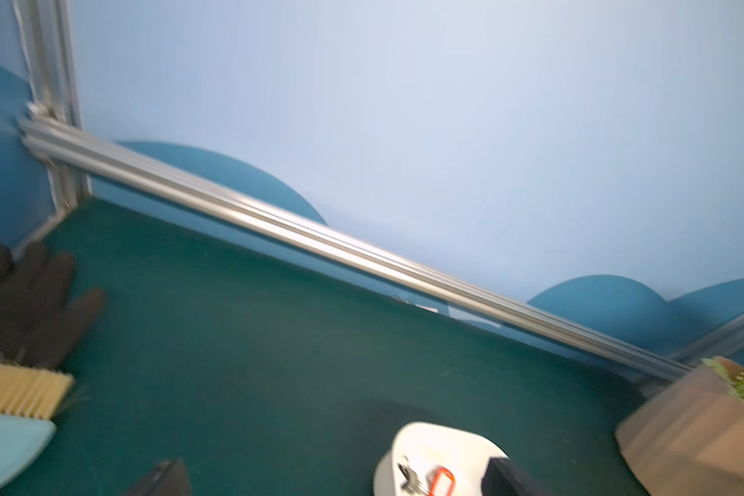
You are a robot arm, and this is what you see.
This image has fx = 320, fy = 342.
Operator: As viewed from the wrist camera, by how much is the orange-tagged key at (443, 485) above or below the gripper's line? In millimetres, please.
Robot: Down 252 mm
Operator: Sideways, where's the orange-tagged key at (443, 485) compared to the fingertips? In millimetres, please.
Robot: Right 114 mm
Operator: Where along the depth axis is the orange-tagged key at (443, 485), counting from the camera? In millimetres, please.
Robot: 337 mm
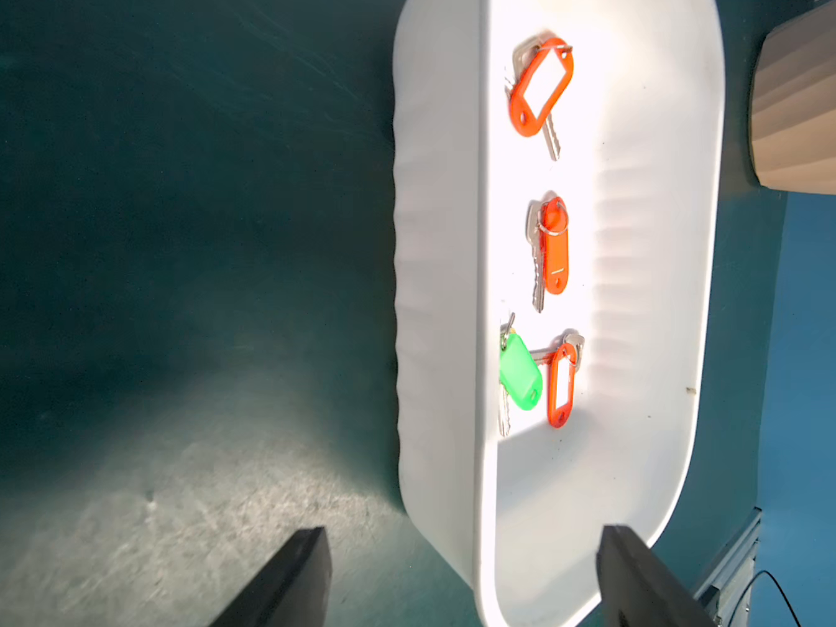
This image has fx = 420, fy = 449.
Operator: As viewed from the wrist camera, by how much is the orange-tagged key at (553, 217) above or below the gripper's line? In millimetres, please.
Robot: Up 21 mm
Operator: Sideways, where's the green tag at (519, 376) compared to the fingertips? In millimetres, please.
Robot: Right 27 mm
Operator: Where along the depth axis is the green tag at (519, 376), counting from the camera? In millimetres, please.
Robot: 209 mm
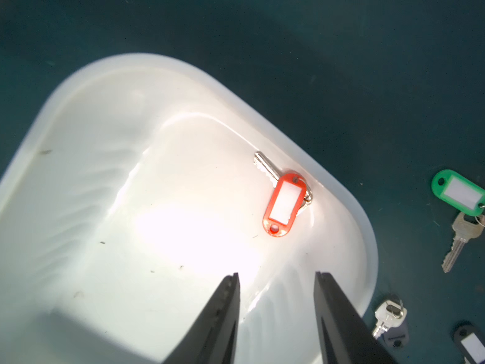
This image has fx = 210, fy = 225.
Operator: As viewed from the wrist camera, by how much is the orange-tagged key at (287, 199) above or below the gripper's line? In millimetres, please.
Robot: Up 4 mm
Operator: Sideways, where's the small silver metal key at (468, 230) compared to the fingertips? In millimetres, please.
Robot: Right 161 mm
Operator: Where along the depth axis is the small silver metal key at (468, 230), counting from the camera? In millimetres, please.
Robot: 171 mm
